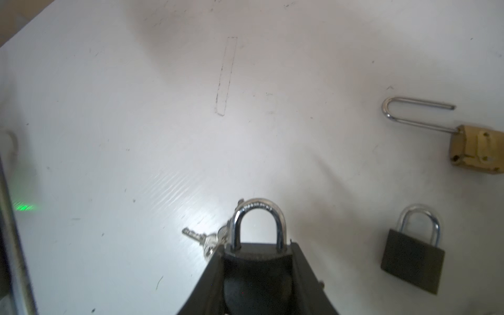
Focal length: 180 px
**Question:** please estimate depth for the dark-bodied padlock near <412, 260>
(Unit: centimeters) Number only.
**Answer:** 12.2

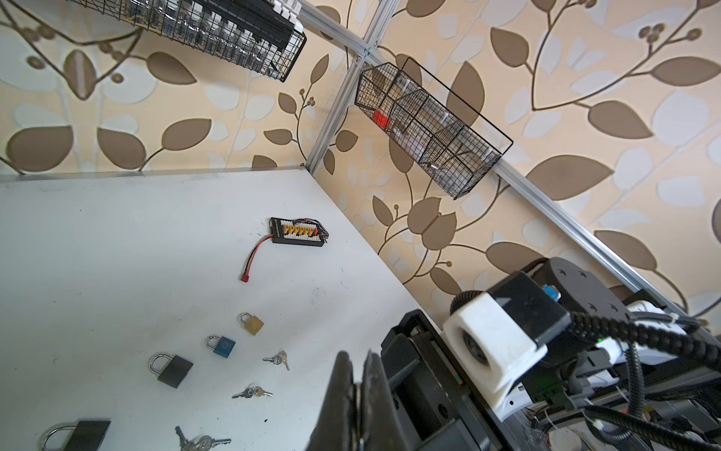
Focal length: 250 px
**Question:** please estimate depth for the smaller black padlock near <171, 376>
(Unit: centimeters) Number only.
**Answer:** 35.0

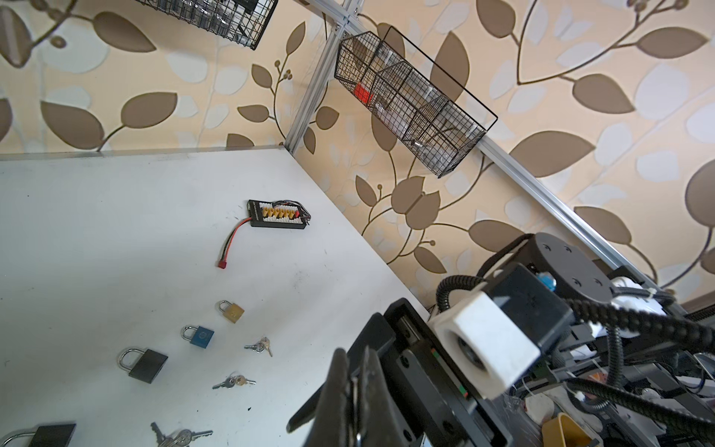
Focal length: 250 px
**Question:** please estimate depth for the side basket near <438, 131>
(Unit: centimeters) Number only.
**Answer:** 56.4

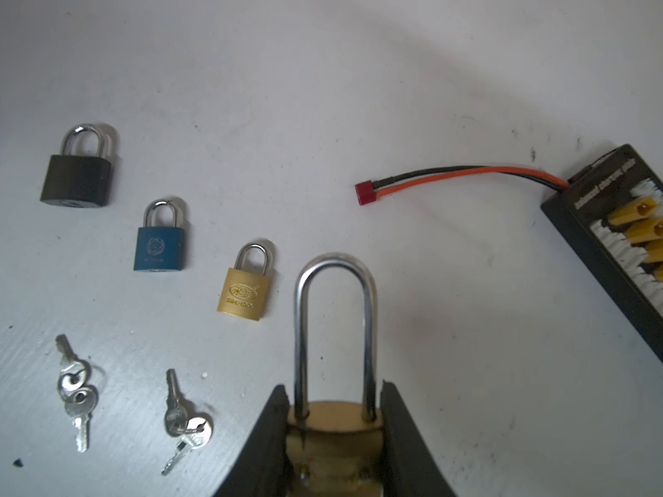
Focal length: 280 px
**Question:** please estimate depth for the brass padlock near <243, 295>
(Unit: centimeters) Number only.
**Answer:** 15.9

